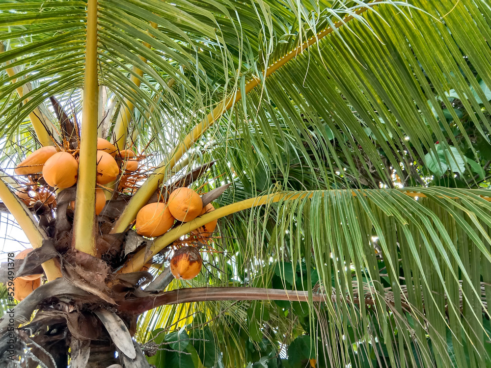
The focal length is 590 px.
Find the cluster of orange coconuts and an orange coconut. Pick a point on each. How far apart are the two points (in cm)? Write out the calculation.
Cluster of orange coconuts: at (68, 168), depth ≈ 256.8 cm
Orange coconut: at (35, 161), depth ≈ 268.3 cm
Offset across the image ≈ 18.8 cm
Depth offset = 268.3 - 256.8 = 11.5 cm
Straight-line distance = sqrt(offset across the image^2 + depth offset^2) = sqrt(18.8^2 + 11.5^2) = 22.0 cm
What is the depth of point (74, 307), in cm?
258.0
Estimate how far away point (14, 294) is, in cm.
286.6
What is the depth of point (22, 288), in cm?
283.0
